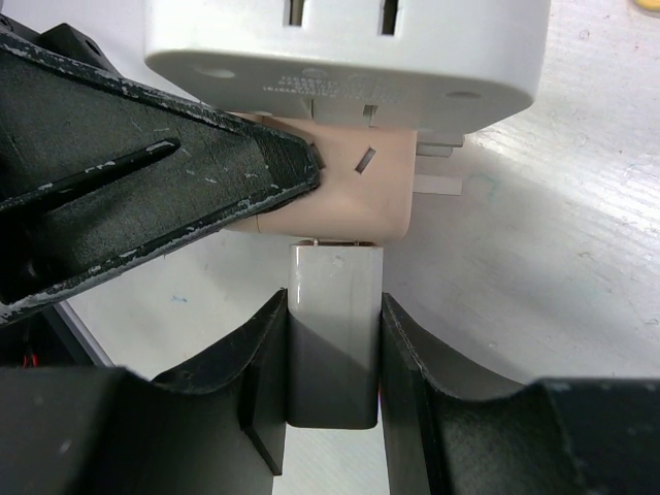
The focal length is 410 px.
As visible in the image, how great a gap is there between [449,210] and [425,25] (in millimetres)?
106

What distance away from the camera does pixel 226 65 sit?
75 mm

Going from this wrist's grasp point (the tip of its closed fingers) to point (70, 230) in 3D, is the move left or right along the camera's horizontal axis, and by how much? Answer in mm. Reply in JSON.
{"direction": "left", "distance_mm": 65}

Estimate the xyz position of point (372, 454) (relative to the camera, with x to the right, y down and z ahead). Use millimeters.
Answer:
(16, 92, 185)

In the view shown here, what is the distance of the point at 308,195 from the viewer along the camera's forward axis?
0.108m

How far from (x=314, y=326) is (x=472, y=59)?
8.0 centimetres

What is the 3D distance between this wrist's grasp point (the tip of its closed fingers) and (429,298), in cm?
4.7

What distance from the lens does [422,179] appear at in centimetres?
15.7

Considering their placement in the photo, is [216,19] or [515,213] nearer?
[216,19]

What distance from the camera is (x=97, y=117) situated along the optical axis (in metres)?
0.097

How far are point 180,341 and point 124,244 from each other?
17.4 cm

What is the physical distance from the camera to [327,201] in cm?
10.8

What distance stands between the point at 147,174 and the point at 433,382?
0.270 feet

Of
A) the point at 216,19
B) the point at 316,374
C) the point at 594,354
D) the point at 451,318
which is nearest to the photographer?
the point at 216,19

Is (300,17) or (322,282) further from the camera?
(322,282)

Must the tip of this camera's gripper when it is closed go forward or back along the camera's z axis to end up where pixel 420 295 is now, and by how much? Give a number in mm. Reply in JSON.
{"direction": "forward", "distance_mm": 26}

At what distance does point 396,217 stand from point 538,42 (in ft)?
0.168

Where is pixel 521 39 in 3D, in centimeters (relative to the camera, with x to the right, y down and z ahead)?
(3.3, -3.8, 7.2)

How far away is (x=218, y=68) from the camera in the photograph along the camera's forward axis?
77mm

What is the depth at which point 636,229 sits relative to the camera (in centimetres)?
13.5

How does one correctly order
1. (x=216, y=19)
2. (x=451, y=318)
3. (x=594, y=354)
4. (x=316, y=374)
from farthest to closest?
(x=451, y=318) > (x=594, y=354) > (x=316, y=374) > (x=216, y=19)

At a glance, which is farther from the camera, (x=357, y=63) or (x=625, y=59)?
(x=625, y=59)

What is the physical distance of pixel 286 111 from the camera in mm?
102

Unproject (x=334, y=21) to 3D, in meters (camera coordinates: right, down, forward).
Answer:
(-0.001, -0.040, 0.070)

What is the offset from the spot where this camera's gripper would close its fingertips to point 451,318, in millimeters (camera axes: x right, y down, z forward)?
(48, 9, 19)

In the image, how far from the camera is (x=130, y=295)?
28.8 cm

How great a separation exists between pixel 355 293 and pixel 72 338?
29.8 centimetres
